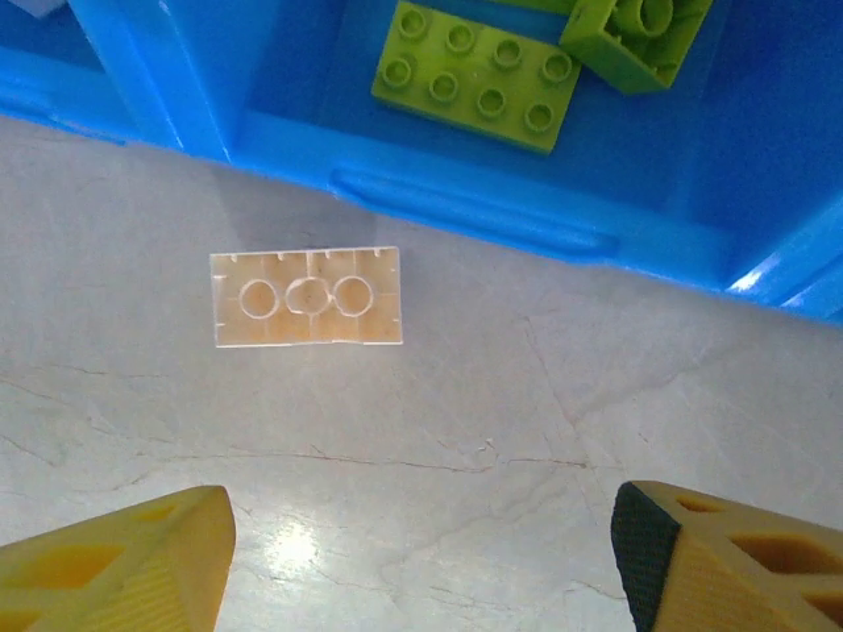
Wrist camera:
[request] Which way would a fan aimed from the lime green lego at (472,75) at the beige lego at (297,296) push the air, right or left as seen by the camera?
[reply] Left.
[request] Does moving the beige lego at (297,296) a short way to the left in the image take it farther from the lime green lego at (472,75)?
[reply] Yes.
